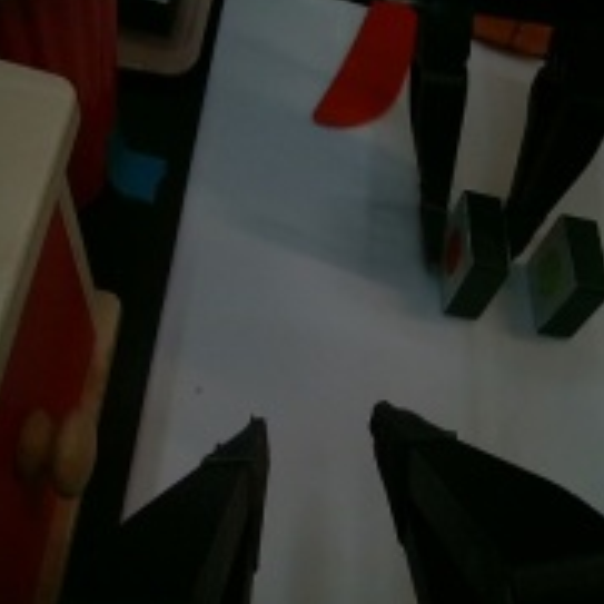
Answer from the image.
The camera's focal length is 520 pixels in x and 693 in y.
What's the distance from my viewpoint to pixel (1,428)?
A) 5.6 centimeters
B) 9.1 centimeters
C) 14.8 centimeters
C
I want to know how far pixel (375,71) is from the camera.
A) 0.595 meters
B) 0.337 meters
B
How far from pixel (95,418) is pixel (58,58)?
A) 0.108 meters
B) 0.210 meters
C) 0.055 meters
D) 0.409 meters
A
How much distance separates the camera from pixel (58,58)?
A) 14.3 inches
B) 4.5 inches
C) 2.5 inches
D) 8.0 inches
D
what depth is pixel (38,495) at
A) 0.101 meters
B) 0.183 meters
B
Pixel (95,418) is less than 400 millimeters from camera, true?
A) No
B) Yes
B
